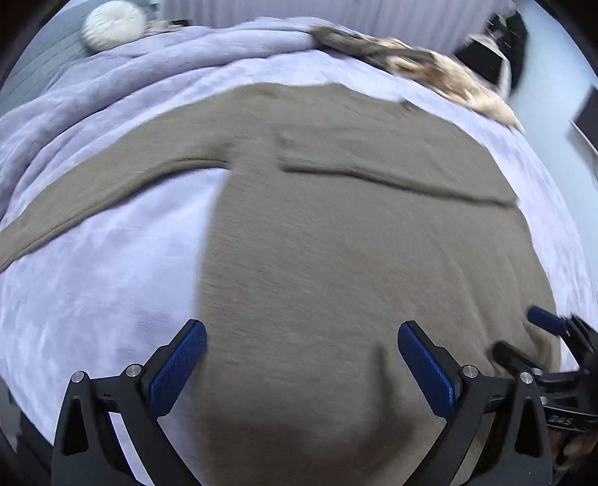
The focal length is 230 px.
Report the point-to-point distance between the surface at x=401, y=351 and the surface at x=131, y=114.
~44.4 cm
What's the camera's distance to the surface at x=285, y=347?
~13.1 cm
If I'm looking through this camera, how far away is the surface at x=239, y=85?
~28.8 cm
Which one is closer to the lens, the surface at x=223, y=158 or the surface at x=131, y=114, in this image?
the surface at x=223, y=158
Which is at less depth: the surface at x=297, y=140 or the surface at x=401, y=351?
the surface at x=401, y=351
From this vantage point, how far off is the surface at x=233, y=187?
~17.7 cm
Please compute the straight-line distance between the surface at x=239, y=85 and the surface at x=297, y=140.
~19.3 cm
